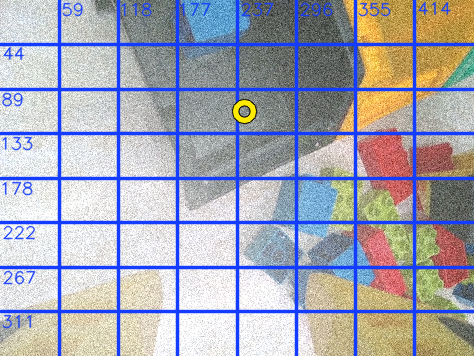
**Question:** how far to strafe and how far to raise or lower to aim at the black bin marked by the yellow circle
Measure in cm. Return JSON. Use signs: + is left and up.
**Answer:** {"left_cm": -0.8, "up_cm": 2.0}

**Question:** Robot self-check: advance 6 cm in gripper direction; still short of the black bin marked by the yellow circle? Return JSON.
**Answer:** {"value": true}

